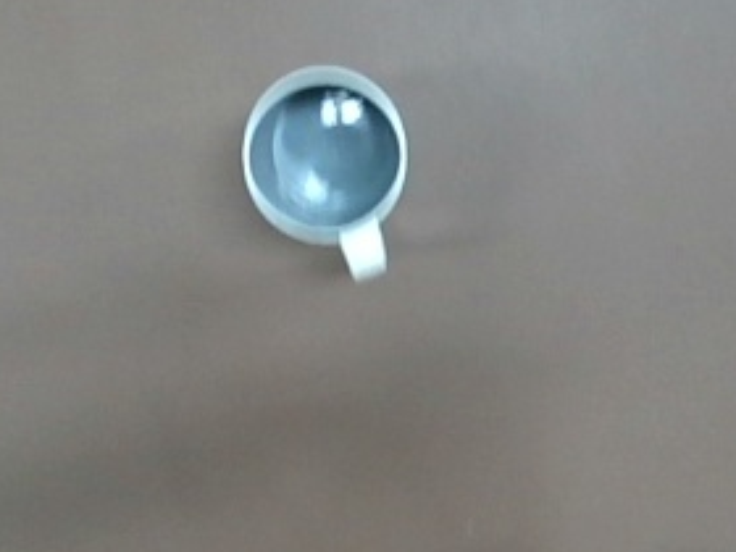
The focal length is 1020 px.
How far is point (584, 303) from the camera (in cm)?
61.2
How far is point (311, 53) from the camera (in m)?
0.591
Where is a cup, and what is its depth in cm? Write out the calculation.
Location: (327, 132)
Endpoints: (307, 239), (343, 70)
Size in pixels = √((343 - 307)² + (239 - 70)²) = 173 px
True size ≈ 9.7 cm
Depth = focal length × true size / size in pixels = 1020 × 9.7 / 173 = 57.2 cm
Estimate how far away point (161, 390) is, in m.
0.626
